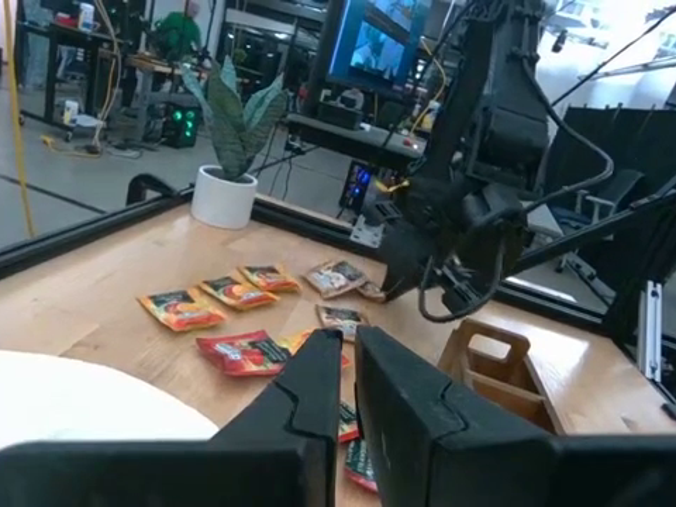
Quick one: depth of the point at column 107, row 20 (metres)? No need to be exact. The point at column 107, row 20 is at a depth of 3.9 meters.
Along the viewing direction, how far away is the point at column 333, row 44 (metres)? No need to be exact. The point at column 333, row 44 lies at roughly 1.2 meters from the camera.
I'd like the distance from the camera to the point at column 133, row 430. In metres, please. No need to be exact. The camera depth at the point at column 133, row 430 is 0.3 meters.
When you look at this picture and think about how far things are from the camera, which would you say is nearer, the point at column 195, row 133 or the point at column 355, row 121? Of the two, the point at column 195, row 133 and the point at column 355, row 121, the one nearest the camera is the point at column 355, row 121.
How far is the point at column 114, row 171 from where the picture was taken (metres)? No need to be exact. The distance from the camera to the point at column 114, row 171 is 3.5 meters.
distance from camera to the point at column 275, row 309 (metres)? No need to be exact. The camera depth at the point at column 275, row 309 is 0.5 meters.
